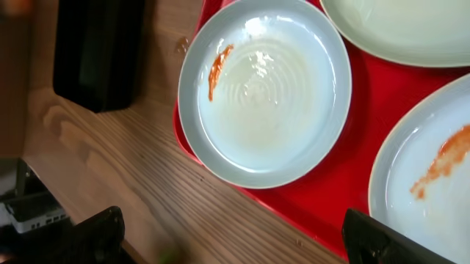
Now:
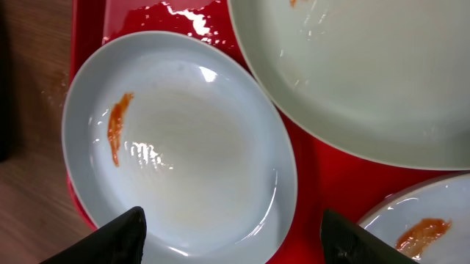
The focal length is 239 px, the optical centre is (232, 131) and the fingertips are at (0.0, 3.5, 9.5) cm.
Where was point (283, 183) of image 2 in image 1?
[338, 102]
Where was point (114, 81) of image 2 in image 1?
[222, 36]
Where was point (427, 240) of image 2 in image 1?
[467, 146]
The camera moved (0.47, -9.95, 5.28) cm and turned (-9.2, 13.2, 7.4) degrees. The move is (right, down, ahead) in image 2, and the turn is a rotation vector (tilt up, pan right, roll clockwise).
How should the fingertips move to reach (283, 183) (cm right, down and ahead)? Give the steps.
In image 1: (338, 102)
Lens distortion: small
Corrected for the turn = (338, 102) rotated by (9.2, -13.2, -7.4) degrees = (273, 56)
Disparity in y = 56 - 183 = -127 px
Pixels from centre = 56 - 131 = -75 px
Depth = (focal length * move down - pixels from centre * move ahead) / disparity = (239 * (-9.95) - (-75) * 5.28) / (-127) = (-2378.05 - (-396)) / (-127) = -1982.05 / (-127) = 15.6 cm
Right of the camera = (x - centre x) * depth / focal length = (283 - 232) * 15.6 / 239 = 3.3 cm
Down from the camera = (y - centre y) * depth / focal length = (183 - 131) * 15.6 / 239 = 3.4 cm
Offset = (right, down, depth) - fingertips = (3.3, 3.4, 15.6) - (0.0, 3.5, 9.5) = (3.3, -0.1, 6.1) cm
Would the fingertips close on that exact spot? no
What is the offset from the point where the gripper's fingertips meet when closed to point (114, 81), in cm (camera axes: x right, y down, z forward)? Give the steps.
In image 1: (222, 36)
Lens distortion: small
Corrected for the turn = (222, 36) rotated by (9.2, -13.2, -7.4) degrees = (145, -11)
Disparity in y = -11 - 81 = -92 px
Pixels from centre = -11 - 131 = -142 px
Depth = (focal length * move down - pixels from centre * move ahead) / disparity = (239 * (-9.95) - (-142) * 5.28) / (-92) = (-2378.05 - (-749.76)) / (-92) = -1628.29 / (-92) = 17.7 cm
Right of the camera ≈ -8.9 cm
Down from the camera ≈ -3.7 cm
Offset = (right, down, depth) - fingertips = (-8.9, -3.7, 17.7) - (0.0, 3.5, 9.5) = (-8.9, -7.2, 8.2) cm
Would the fingertips close on that exact spot? no
